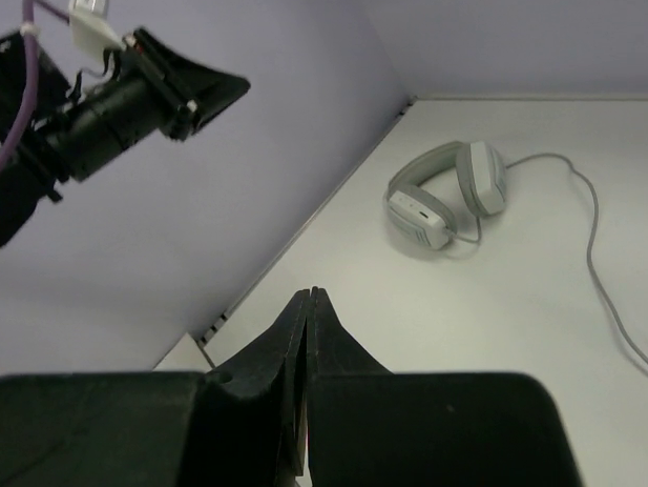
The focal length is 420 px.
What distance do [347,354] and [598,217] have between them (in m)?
0.54

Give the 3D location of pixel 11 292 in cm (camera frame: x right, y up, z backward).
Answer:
(-49.9, -7.9, -65.8)

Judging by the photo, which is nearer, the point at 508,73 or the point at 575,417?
the point at 575,417

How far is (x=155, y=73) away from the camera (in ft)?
1.17

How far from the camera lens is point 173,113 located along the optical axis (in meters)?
0.37

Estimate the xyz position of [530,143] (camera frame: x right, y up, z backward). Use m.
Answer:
(0.324, 0.156, -0.644)

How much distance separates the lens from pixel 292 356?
87mm

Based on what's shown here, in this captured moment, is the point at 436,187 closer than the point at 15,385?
No

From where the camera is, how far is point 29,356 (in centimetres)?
69.7

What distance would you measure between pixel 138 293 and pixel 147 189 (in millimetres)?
195

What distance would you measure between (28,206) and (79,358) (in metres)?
0.49

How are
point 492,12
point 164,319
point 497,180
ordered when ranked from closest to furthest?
1. point 497,180
2. point 492,12
3. point 164,319

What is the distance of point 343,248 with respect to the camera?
0.74 m

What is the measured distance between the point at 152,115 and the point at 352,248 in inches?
16.94

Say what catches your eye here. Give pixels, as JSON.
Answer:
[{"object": "headphones", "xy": [440, 194]}]

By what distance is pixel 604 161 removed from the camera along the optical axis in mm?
548

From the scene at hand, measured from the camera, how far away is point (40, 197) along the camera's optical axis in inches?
13.91

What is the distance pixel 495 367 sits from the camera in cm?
46.1
